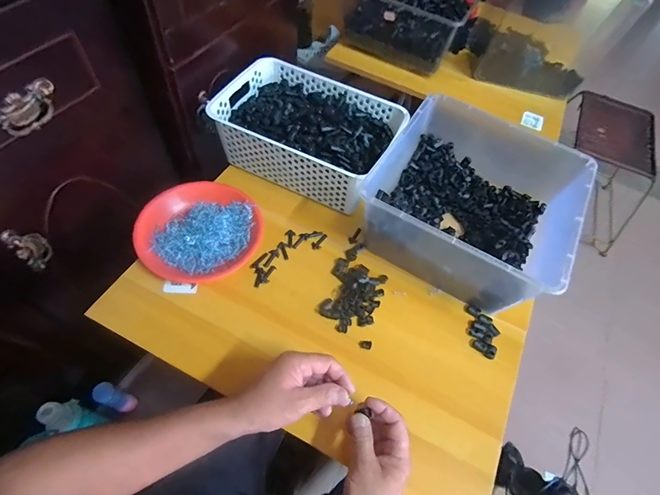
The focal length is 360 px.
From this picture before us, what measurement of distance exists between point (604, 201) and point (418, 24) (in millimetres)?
1078

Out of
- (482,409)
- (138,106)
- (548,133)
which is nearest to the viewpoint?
(482,409)

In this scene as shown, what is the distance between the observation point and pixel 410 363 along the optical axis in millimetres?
534

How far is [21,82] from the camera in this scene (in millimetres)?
418

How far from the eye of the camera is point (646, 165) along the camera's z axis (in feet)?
3.776

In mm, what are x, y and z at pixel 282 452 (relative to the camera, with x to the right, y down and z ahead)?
(-108, 464, 791)

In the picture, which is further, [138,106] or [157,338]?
[138,106]

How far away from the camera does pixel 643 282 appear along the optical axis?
1.702 meters

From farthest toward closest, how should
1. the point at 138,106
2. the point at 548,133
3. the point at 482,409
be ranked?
the point at 548,133
the point at 138,106
the point at 482,409

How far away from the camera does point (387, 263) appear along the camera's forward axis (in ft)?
1.995

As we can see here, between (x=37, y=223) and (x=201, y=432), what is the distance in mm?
400

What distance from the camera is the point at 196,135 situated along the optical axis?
67.6 cm

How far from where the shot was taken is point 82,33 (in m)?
0.473

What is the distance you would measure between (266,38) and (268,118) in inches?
8.92

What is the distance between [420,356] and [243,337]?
26.8 cm

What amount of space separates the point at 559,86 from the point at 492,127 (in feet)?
1.446

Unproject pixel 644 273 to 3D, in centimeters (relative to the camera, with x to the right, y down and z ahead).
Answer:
(149.1, 12.7, 169.4)

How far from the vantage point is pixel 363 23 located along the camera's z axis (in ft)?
3.017

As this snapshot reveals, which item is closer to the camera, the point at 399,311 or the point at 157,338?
the point at 157,338

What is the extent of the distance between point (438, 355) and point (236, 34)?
65.0cm

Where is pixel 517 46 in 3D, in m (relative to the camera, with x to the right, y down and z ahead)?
(0.444, -0.475, 0.881)

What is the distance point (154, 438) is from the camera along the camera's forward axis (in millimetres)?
352

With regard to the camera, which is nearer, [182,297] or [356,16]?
[182,297]
